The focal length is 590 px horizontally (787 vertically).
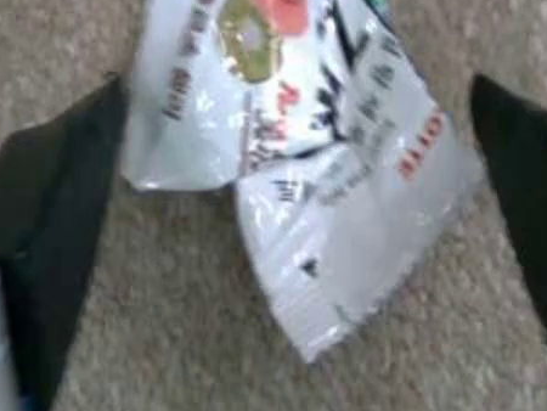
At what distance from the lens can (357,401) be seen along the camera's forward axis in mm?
141

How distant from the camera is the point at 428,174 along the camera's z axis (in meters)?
0.123

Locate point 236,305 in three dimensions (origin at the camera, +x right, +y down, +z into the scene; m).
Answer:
(-0.009, 0.017, 0.139)

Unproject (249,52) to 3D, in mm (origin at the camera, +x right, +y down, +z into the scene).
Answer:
(-5, -23, 117)

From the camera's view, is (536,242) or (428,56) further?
(428,56)

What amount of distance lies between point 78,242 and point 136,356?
4.7cm

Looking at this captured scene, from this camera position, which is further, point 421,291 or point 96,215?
point 421,291

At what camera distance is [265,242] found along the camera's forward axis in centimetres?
12.0

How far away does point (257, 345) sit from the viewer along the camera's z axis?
0.457 ft

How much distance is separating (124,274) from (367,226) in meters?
0.056

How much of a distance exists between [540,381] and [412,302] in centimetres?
3.4

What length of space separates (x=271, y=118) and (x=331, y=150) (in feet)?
0.044

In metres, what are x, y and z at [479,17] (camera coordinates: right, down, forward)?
(0.049, -0.034, 0.138)

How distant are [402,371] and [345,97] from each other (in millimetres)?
52

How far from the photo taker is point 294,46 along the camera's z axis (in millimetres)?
118

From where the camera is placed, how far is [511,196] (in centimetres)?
11.3

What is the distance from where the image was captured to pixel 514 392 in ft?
0.472

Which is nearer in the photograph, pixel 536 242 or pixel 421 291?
pixel 536 242

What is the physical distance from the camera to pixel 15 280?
0.247 feet

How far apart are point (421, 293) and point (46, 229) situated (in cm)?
9.0

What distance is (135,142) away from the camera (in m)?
0.123
